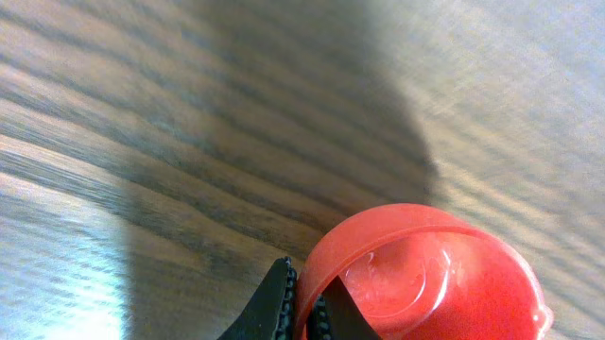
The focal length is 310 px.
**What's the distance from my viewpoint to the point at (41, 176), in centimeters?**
Depth: 9.3 cm.

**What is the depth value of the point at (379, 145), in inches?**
The camera is 4.9 in from the point at (379, 145).

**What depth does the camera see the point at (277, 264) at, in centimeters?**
8.7 cm from the camera.

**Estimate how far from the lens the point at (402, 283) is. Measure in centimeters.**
Roughly 11.5 cm.

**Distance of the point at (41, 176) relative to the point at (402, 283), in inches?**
Close to 5.0 in.

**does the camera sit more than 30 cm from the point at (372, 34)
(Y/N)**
N.

